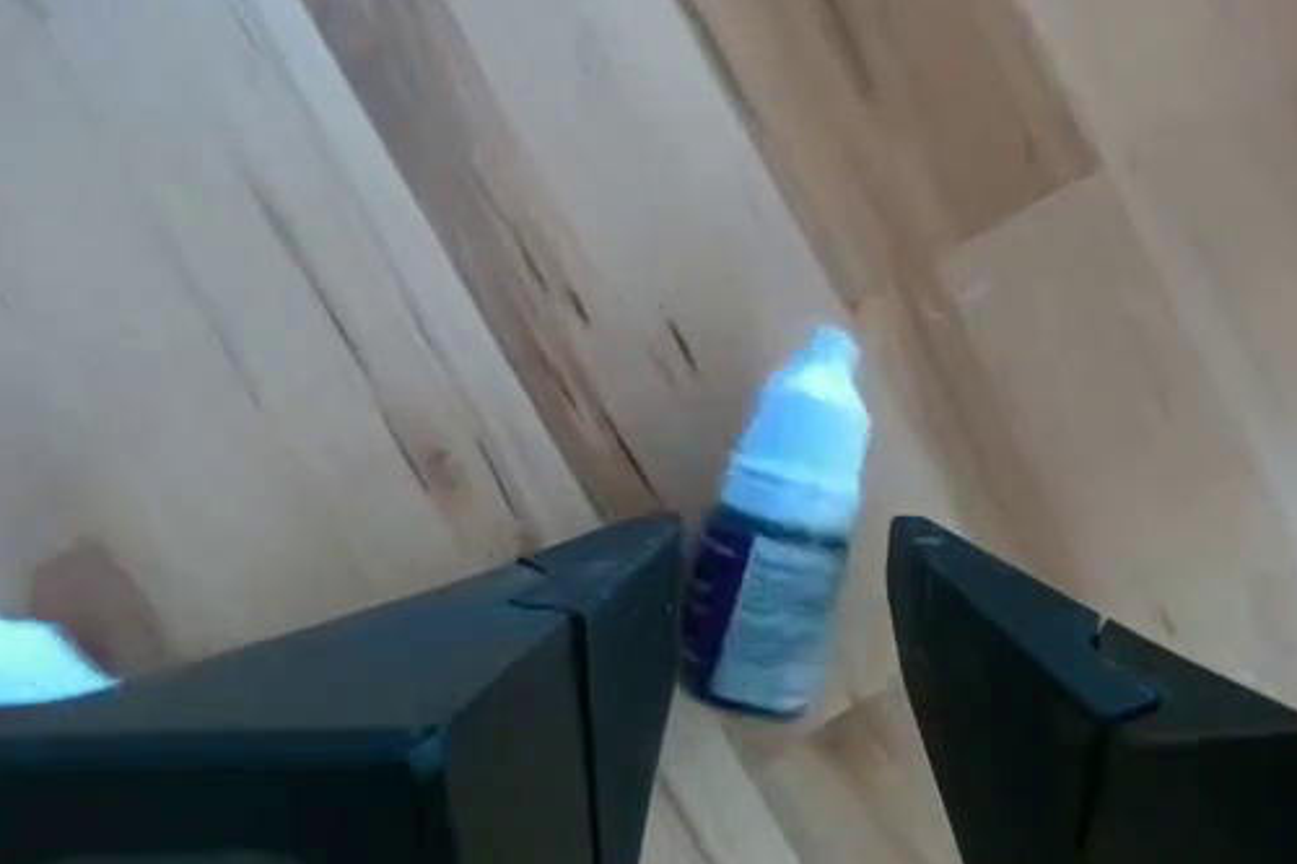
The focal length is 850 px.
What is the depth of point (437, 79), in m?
0.112
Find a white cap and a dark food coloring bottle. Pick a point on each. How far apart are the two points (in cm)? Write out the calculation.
White cap: pixel (800, 450), depth ~ 10.2 cm
Dark food coloring bottle: pixel (771, 546), depth ~ 10.1 cm
Offset across the image ~ 1.2 cm
Depth offset = 10.2 - 10.1 = 0.1 cm
Total distance = sqrt(offset across the image**2 + depth offset**2) = sqrt(1.2**2 + 0.1**2) = 1.2 cm
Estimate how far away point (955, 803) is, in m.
0.085
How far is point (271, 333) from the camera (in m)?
0.111
